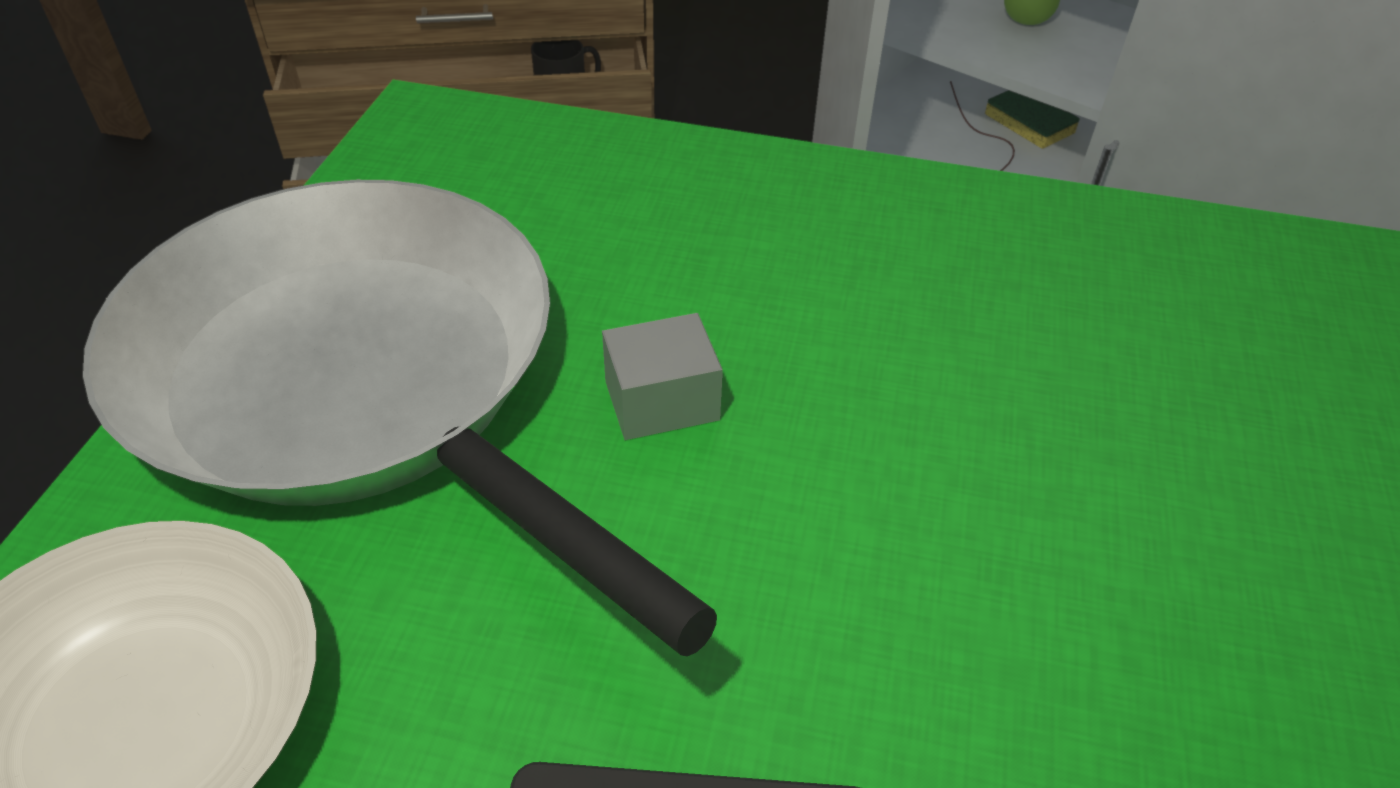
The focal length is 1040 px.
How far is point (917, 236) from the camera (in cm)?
68.4
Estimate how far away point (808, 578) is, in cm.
50.2
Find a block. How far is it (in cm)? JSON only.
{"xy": [662, 375], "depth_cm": 53.5}
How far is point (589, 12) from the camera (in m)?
1.589
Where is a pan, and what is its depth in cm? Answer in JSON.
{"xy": [351, 365], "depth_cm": 58.7}
